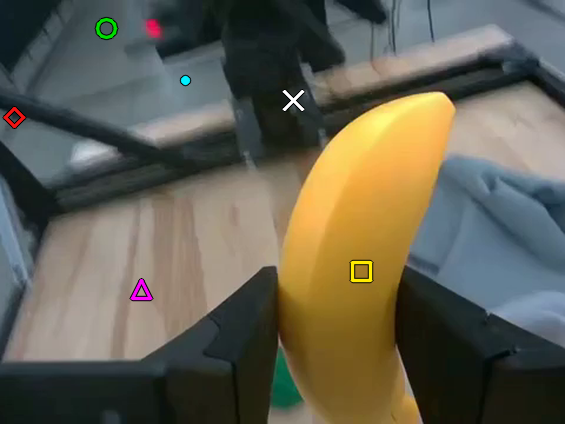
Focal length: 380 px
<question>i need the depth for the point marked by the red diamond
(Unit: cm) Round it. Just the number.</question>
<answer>45</answer>
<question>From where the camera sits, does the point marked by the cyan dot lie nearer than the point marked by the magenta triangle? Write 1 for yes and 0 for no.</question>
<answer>0</answer>
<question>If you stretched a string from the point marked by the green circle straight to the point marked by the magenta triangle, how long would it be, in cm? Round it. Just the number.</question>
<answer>398</answer>
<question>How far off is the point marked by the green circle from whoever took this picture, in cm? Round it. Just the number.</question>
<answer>366</answer>
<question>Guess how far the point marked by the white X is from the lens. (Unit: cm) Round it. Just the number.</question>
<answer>52</answer>
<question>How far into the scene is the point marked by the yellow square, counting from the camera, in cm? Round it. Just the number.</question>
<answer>9</answer>
